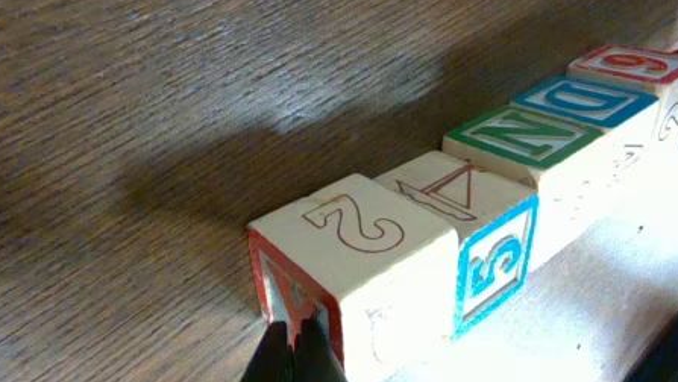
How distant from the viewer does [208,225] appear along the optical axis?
0.098 m

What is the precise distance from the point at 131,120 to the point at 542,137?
0.100m

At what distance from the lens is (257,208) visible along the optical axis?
105 mm

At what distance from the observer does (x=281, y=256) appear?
94mm

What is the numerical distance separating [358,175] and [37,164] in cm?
6.7

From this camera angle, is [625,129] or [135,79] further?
[625,129]

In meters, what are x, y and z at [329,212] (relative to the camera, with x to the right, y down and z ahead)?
(-0.002, 0.005, 0.104)

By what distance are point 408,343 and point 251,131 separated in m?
0.052

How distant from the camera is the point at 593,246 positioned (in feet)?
0.829

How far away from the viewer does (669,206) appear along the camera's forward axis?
1.028 ft

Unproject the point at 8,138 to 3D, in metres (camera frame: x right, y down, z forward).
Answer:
(-0.049, -0.008, 0.068)

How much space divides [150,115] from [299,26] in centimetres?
3.3

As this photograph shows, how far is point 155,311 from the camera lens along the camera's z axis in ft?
0.321

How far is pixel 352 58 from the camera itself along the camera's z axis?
0.346ft

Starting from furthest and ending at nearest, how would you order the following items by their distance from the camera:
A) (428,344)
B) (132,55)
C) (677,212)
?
(677,212), (428,344), (132,55)

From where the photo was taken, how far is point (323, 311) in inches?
3.45

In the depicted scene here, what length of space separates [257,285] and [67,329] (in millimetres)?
40

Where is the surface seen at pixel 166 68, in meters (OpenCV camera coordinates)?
(-0.029, -0.021, 0.080)

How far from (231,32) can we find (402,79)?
4.8cm

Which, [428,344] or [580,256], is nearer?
[428,344]

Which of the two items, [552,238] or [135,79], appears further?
[552,238]

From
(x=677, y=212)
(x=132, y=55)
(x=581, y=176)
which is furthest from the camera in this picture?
(x=677, y=212)

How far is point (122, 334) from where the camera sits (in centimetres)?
9.5
